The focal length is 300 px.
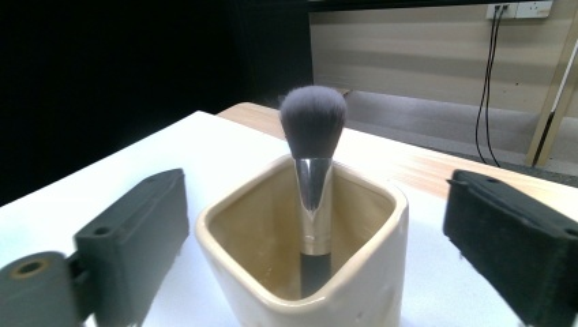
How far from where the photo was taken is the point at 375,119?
5.593 feet

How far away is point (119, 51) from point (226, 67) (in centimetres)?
34.0

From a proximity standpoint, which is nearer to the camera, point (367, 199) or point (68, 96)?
point (367, 199)

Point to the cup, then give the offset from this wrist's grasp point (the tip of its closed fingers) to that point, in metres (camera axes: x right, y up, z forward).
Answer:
(355, 289), offset (0.016, -0.041, -0.001)

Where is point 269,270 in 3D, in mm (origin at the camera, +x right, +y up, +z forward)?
(-13, -73, 201)

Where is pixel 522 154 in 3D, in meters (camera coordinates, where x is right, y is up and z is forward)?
(0.985, 0.034, 1.235)

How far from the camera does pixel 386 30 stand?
1.30 metres

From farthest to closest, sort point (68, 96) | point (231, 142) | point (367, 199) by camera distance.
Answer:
1. point (68, 96)
2. point (231, 142)
3. point (367, 199)

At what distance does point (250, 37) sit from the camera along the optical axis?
1.00m

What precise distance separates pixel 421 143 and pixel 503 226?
1526 mm

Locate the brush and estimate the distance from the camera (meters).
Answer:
(311,123), 0.145 meters

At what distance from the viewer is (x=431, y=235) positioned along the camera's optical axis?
24.2 centimetres

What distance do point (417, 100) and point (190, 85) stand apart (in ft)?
3.55

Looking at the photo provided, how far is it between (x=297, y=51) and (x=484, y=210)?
3.886ft

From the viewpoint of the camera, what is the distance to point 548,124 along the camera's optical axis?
110.9cm

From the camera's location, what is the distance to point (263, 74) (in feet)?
3.56

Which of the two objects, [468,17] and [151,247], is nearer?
[151,247]

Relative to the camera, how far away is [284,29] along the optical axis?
108.1cm

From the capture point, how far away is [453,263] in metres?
0.22
